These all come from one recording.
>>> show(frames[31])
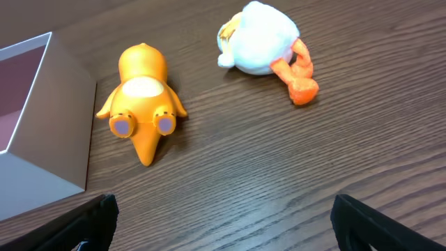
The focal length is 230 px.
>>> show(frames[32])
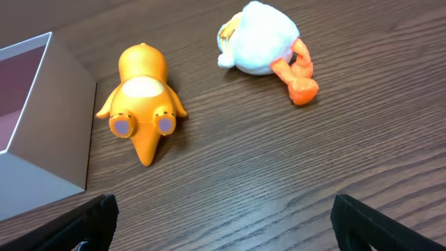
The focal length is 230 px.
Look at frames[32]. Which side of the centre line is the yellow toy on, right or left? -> Left
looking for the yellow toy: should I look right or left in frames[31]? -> Left
